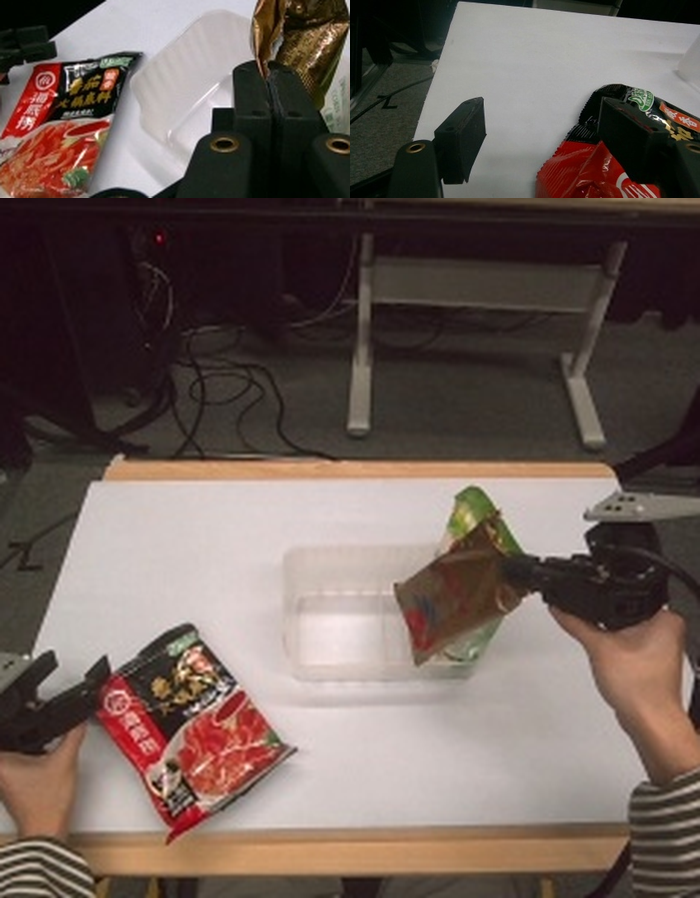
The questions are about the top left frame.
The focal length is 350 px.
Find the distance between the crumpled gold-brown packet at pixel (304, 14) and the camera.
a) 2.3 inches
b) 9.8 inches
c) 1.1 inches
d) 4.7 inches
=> d) 4.7 inches
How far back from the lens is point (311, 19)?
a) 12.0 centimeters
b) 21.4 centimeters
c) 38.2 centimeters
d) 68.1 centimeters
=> a) 12.0 centimeters
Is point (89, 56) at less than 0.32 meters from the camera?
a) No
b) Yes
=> a) No
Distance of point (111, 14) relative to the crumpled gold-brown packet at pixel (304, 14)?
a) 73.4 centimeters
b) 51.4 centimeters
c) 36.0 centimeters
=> b) 51.4 centimeters
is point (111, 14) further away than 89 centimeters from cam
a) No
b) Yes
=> a) No
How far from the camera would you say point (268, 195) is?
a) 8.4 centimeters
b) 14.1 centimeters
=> a) 8.4 centimeters
